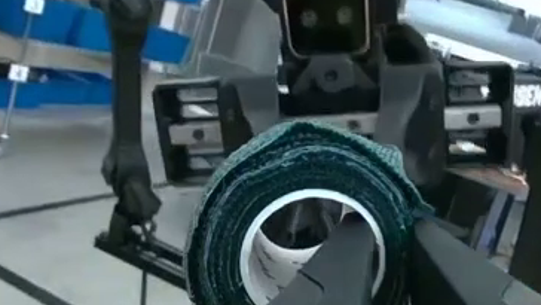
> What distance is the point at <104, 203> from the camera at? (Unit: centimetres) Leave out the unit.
316.5
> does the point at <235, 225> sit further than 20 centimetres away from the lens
Nope.
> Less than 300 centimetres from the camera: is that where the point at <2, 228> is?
Yep.
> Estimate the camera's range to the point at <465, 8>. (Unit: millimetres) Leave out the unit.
4664
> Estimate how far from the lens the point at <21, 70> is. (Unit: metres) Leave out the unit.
3.393
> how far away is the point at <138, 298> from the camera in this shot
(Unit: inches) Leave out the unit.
87.9
